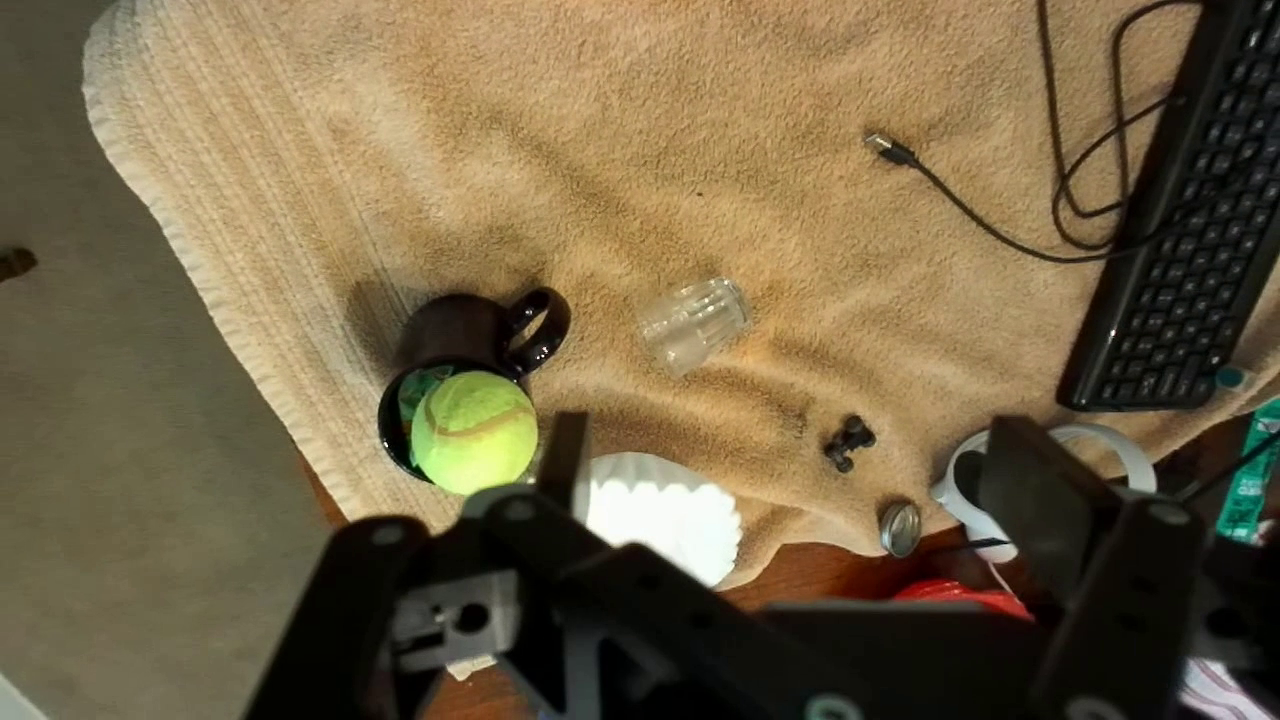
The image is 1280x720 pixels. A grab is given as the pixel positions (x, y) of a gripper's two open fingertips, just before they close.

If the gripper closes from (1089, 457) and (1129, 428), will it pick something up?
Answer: Yes

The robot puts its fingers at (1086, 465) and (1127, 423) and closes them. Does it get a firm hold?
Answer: Yes

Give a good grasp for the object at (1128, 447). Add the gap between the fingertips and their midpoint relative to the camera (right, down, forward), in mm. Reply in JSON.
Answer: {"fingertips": [[1087, 459], [1127, 423]], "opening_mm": 41, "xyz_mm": [365, 61, 580]}

